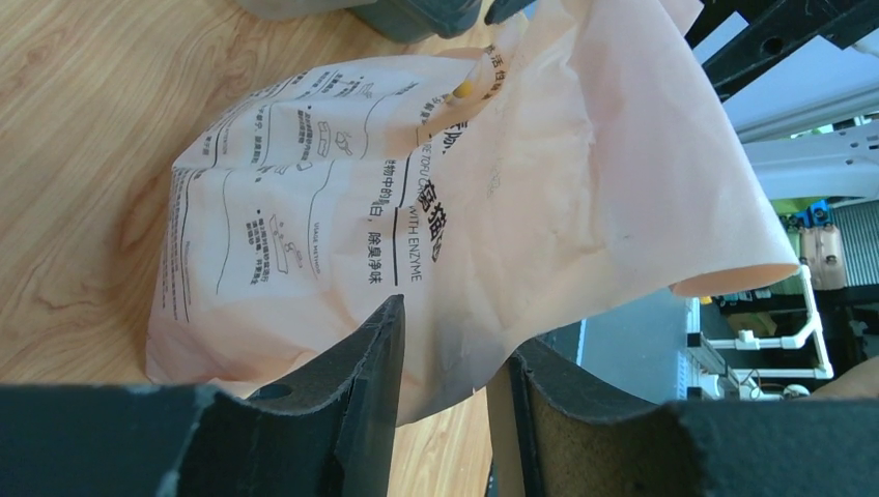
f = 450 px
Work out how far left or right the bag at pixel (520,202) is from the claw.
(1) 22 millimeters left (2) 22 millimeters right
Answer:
2
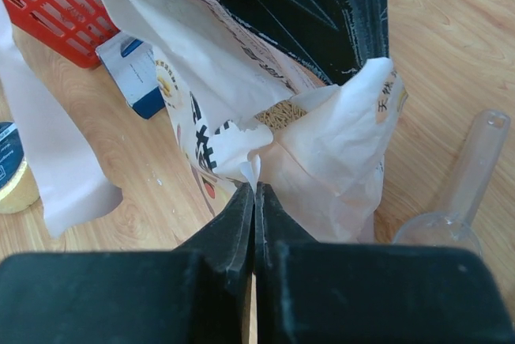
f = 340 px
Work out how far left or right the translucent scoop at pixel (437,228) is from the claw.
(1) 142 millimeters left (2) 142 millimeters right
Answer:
2
